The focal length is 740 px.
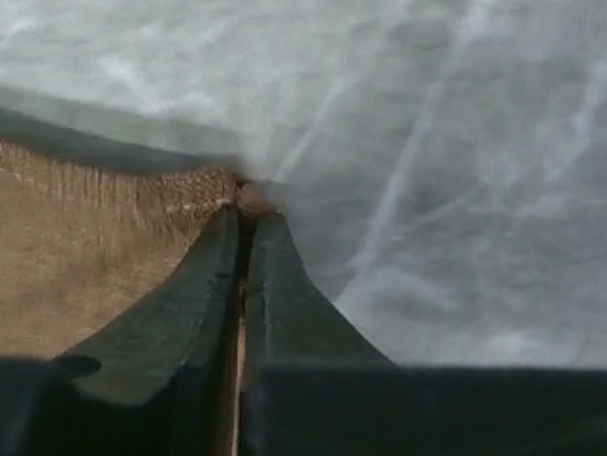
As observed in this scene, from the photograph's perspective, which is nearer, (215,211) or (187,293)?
(187,293)

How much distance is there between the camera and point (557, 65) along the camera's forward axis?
0.136 m

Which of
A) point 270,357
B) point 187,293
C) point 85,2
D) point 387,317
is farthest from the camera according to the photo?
point 387,317

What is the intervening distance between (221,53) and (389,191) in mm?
43

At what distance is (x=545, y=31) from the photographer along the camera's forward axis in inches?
5.26

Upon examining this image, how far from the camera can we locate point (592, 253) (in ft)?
0.501

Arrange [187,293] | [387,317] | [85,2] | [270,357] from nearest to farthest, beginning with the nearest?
[270,357]
[187,293]
[85,2]
[387,317]

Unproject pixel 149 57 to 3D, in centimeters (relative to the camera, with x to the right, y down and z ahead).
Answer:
(-3.0, -3.3, 14.0)

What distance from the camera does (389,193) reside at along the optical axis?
0.491 feet

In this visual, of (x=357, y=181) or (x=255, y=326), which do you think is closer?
(x=255, y=326)

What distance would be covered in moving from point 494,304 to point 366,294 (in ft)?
0.088

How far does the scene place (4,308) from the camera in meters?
0.167

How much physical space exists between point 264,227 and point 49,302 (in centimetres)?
6.2

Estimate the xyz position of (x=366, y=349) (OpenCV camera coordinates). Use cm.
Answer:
(0.7, 1.3, 8.3)

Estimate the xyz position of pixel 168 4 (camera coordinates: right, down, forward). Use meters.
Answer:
(-0.025, -0.042, 0.136)

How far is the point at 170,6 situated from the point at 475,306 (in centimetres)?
8.7

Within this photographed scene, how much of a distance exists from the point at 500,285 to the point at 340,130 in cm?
4.7

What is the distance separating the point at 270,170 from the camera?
0.149 metres

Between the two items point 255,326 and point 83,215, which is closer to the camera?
point 255,326

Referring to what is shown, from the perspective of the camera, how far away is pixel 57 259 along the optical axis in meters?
0.161

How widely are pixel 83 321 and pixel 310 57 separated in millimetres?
79

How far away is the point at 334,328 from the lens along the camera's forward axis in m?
0.090

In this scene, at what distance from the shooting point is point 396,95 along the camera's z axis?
0.462 ft
